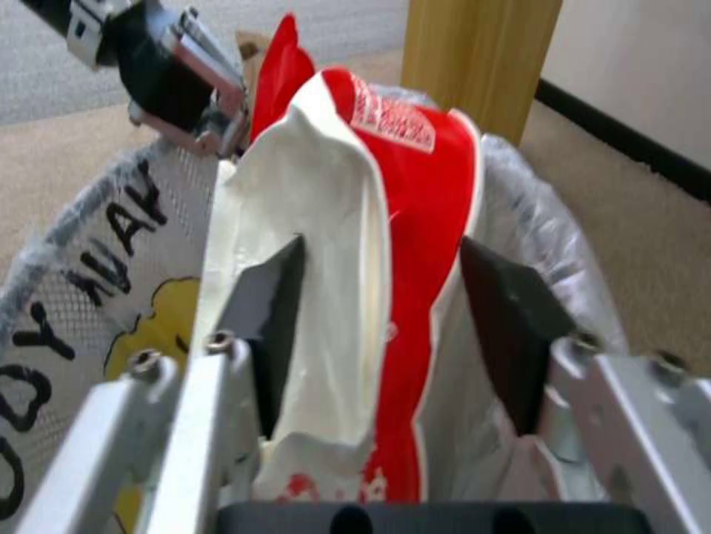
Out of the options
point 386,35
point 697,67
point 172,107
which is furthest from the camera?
point 386,35

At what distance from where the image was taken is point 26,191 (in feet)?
2.29

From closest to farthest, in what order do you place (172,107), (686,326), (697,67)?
(172,107), (686,326), (697,67)

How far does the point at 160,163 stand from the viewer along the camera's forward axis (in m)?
0.18

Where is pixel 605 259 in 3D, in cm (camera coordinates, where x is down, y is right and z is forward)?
(-0.9, 46.2, 65.4)

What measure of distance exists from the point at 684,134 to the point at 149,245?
108.0 centimetres

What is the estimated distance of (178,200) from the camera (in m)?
0.19

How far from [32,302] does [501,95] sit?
0.81 m

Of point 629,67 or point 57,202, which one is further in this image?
point 629,67

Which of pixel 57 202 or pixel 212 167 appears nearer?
pixel 212 167

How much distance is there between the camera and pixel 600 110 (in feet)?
3.10

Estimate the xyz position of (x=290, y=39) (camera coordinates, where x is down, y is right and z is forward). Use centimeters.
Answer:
(-7.7, -2.9, 16.2)

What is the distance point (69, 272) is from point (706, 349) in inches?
30.48

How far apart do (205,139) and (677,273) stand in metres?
0.80

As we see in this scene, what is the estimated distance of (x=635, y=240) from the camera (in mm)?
689

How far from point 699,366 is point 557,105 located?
26.98 inches

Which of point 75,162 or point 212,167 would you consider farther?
point 75,162

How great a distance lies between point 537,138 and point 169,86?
3.115 feet

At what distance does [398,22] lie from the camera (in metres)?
1.44

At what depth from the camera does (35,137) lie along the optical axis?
0.81 meters

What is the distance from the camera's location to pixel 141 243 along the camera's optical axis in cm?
18.4

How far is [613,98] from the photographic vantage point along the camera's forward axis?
2.988 ft

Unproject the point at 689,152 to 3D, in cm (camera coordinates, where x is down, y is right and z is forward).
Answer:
(-19.4, 76.3, 80.5)
